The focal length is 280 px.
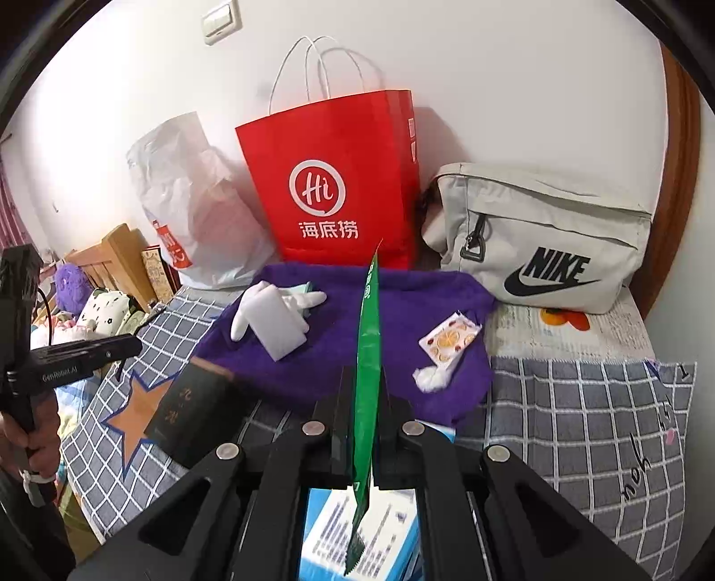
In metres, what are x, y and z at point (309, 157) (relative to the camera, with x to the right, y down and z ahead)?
(-0.070, -0.190, 0.315)

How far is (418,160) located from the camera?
38.8 cm

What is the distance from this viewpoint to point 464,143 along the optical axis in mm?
350

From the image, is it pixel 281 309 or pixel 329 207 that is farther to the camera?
pixel 329 207

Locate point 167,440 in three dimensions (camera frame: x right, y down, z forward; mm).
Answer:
(-198, 139, 201)

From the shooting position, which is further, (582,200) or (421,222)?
(421,222)

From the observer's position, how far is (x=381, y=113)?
0.255m

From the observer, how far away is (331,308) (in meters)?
0.391

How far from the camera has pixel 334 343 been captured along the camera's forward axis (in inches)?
13.59

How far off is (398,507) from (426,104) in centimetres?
47.7

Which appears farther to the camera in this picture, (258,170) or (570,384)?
(258,170)

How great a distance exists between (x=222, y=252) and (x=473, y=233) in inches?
15.12

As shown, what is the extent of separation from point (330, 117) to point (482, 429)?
382 millimetres

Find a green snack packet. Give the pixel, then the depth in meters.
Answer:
(369,340), 0.091 meters

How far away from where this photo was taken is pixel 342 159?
0.305m

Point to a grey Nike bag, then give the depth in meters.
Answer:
(545, 242), 0.275 meters

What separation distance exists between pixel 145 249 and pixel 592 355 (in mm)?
1201

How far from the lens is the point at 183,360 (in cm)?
36.2

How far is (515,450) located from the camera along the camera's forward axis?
0.203 meters
